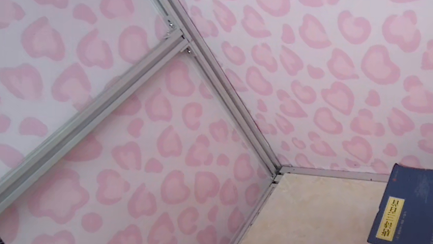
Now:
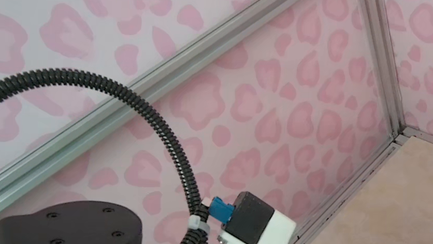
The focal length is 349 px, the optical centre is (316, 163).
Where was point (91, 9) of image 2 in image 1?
out of view
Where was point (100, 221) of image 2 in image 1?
out of view
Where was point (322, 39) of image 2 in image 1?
[176, 114]
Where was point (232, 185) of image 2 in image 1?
out of view
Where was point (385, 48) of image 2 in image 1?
[237, 107]
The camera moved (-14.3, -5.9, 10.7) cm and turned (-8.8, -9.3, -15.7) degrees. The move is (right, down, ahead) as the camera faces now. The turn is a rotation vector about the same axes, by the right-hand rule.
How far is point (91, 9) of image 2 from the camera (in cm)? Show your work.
Same point in image 1: out of view, so can't triangulate
Depth ≈ 43.2 cm
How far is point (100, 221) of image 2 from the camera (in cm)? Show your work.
Same point in image 1: out of view, so can't triangulate
Depth ≈ 19.7 cm
